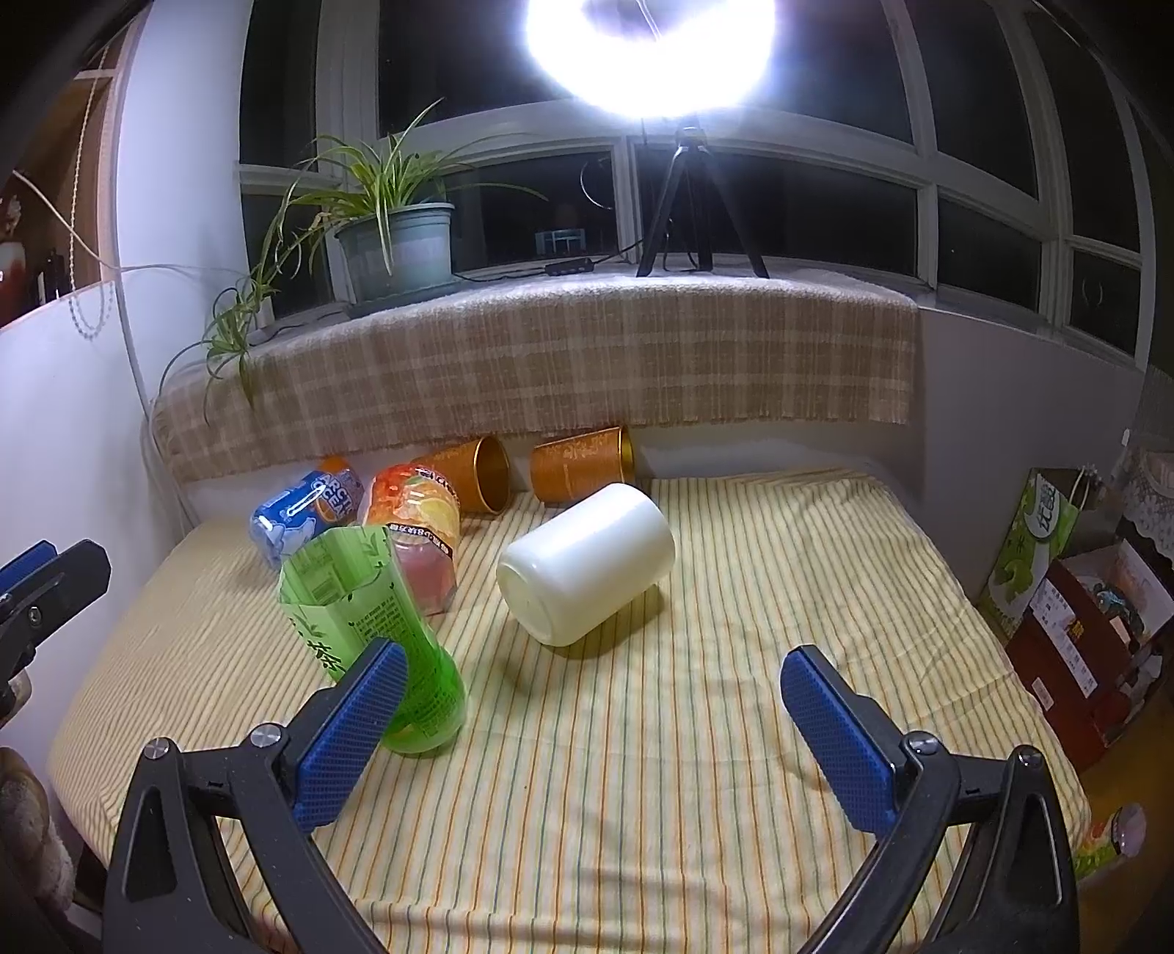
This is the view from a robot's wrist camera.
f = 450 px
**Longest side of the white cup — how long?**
11.1 cm.

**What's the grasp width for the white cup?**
6.8 cm.

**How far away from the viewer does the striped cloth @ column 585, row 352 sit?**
37.2 cm.

